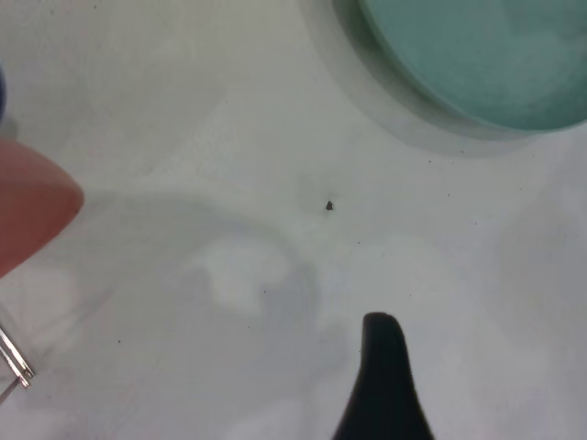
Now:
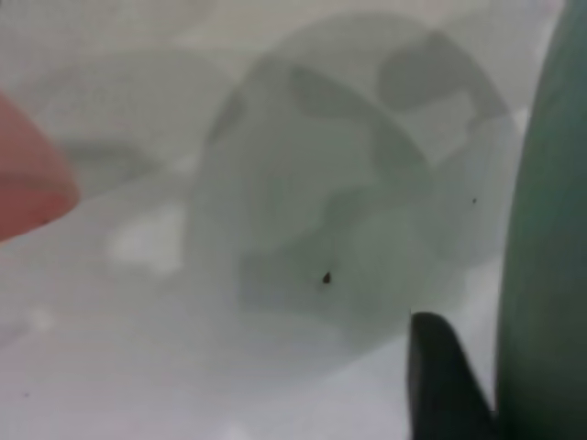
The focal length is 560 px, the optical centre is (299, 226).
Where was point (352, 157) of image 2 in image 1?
[323, 105]
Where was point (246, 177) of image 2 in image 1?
[237, 147]
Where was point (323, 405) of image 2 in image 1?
[351, 312]
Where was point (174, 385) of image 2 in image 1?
[225, 320]
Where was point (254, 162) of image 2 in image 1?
[240, 133]
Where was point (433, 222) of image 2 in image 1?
[412, 140]
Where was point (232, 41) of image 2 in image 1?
[195, 41]
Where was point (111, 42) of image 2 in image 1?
[102, 73]
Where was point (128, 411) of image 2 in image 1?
[195, 346]
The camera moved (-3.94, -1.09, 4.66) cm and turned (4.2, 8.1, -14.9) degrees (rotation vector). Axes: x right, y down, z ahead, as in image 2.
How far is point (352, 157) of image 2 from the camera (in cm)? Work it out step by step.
In image 1: (323, 105)
Lens distortion: small
With the camera's turn undone = (323, 105) rotated by (-4.2, -8.1, 14.9) degrees = (269, 147)
Parallax in x = 269 - 352 = -83 px
Pixels from centre = 269 - 299 = -30 px
Depth = (focal length · move right - pixels from centre · move ahead) / parallax = (560 · (-3.94) - (-30) · 4.66) / (-83) = (-2206.4 - (-139.8)) / (-83) = -2066.6 / (-83) = 24.9 cm
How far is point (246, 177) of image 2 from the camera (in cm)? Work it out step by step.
In image 1: (237, 147)
Lens distortion: small
With the camera's turn undone = (237, 147) rotated by (-4.2, -8.1, 14.9) degrees = (175, 163)
Parallax in x = 175 - 246 = -71 px
Pixels from centre = 175 - 299 = -124 px
Depth = (focal length · move right - pixels from centre · move ahead) / parallax = (560 · (-3.94) - (-124) · 4.66) / (-71) = (-2206.4 - (-577.84)) / (-71) = -1628.56 / (-71) = 22.9 cm
